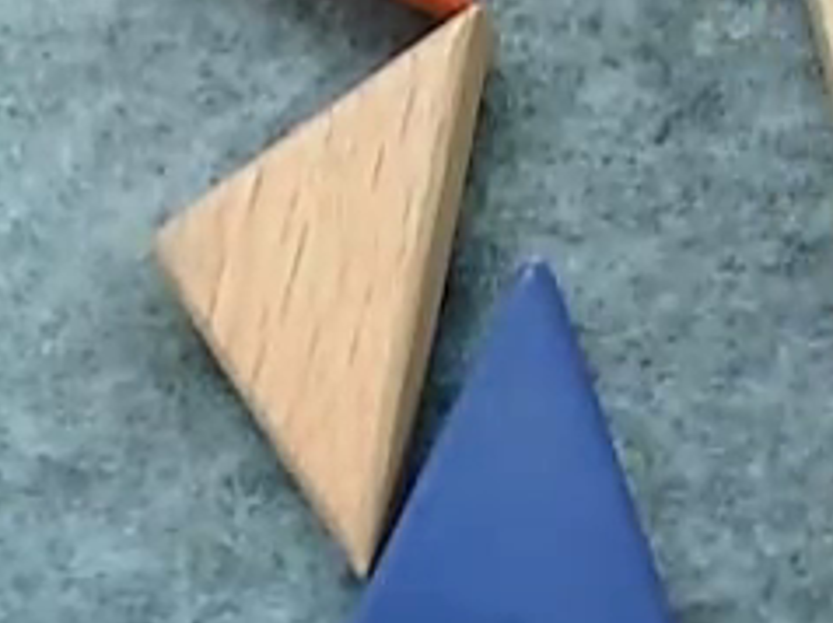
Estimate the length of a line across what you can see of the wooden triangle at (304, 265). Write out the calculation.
Physical size ≈ 2.4 cm
Edges: (164, 234), (440, 295)
Size in pixels = √((440 − 164)² + (295 − 234)²) = 283 px
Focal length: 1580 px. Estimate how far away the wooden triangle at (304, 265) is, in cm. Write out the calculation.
Depth = focal length × physical size / size in pixels = 1580 × 2.4 / 283 = 13.4 cm
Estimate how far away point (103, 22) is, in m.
0.14
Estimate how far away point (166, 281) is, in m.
0.14
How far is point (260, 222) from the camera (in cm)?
13.2
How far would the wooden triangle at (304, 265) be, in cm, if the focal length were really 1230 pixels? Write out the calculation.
Depth = focal length × physical size / size in pixels = 1230 × 2.4 / 283 = 10.4 cm
